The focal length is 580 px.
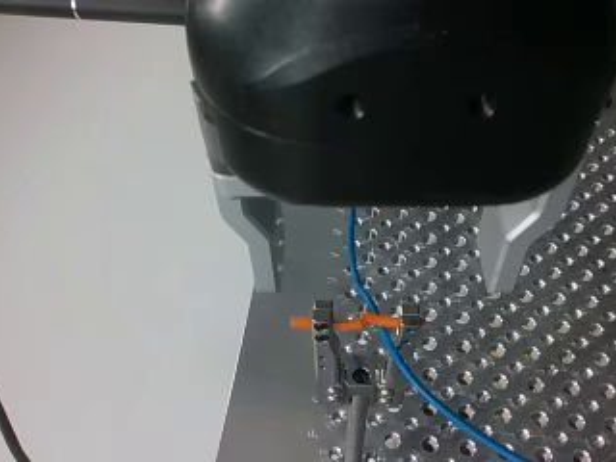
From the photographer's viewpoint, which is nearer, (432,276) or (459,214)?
(432,276)

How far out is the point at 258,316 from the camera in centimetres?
36.2

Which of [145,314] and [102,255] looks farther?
[102,255]

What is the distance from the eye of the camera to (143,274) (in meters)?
0.411

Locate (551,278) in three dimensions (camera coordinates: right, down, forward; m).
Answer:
(0.157, 0.030, 0.370)

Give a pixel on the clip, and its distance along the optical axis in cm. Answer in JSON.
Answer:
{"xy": [364, 324], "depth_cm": 17.3}

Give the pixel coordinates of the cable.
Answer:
(357,278)

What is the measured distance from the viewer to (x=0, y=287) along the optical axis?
0.412 meters

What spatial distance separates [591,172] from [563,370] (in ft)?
0.557

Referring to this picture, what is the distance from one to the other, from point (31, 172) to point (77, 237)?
0.088m

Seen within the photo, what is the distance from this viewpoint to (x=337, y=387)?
0.203m

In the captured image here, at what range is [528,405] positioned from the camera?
0.319 m

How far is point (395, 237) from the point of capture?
1.299 feet

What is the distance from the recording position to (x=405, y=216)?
0.407 m

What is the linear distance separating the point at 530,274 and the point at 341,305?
12.5cm

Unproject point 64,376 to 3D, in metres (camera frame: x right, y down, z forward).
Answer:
(-0.149, 0.089, 0.366)

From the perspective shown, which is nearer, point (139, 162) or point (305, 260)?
point (305, 260)

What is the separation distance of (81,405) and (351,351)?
16.3 cm

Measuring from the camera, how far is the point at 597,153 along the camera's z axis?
0.439 meters
